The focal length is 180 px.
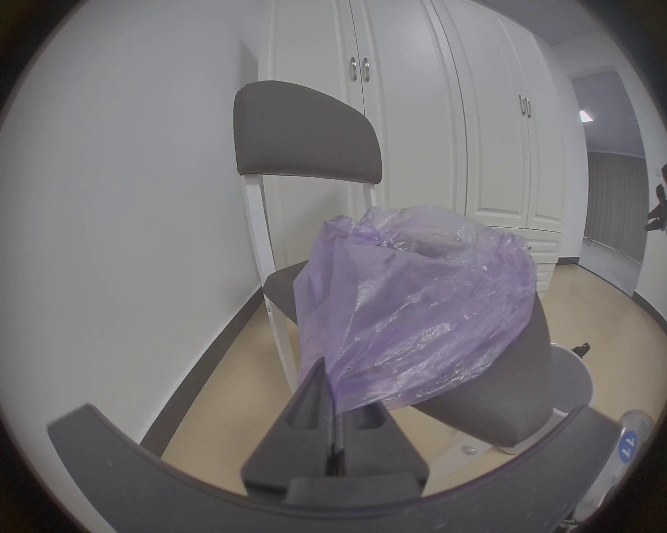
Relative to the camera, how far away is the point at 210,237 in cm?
61.5

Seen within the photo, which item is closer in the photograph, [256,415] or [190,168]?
[256,415]

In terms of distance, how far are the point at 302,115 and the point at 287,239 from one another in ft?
1.591

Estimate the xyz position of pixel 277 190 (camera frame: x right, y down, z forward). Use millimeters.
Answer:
(-214, -296, 639)

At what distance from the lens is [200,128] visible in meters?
0.475

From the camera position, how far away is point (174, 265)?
450 millimetres

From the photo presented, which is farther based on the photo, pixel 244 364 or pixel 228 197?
pixel 228 197

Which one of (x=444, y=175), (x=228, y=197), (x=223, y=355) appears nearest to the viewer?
(x=444, y=175)

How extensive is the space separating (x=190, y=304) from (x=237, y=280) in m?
0.301

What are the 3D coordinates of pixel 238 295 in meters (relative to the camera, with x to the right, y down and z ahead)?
(-0.458, 0.135, 0.803)

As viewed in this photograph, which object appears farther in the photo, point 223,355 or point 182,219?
point 223,355

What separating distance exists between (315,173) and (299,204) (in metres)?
0.333

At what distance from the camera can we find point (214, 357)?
1.905 feet

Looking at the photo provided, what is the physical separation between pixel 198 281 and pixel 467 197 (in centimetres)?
107.2

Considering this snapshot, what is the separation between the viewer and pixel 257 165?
24.9cm

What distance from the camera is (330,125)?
0.322 m

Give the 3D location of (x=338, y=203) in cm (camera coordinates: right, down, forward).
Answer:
(2.0, -23.9, 64.3)

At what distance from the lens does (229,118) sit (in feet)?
2.026

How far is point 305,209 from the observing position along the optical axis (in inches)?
25.90

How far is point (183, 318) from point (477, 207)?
1.168 meters

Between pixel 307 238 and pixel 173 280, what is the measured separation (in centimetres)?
49.7

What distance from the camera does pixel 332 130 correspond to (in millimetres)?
326

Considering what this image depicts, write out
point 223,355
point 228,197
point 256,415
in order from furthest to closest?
point 228,197
point 223,355
point 256,415
